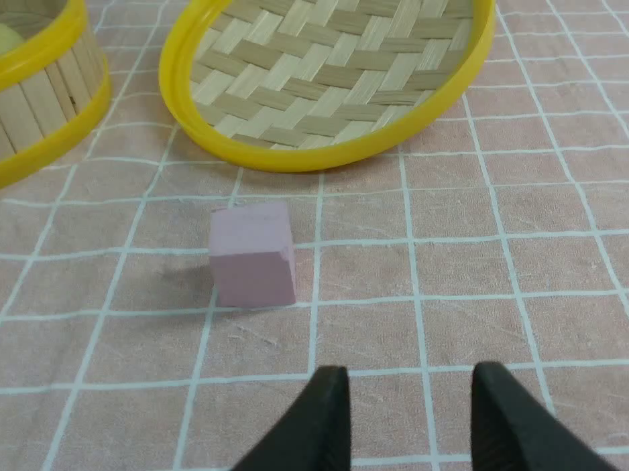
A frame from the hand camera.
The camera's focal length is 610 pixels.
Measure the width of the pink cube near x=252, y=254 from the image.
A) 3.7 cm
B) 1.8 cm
A) 3.7 cm
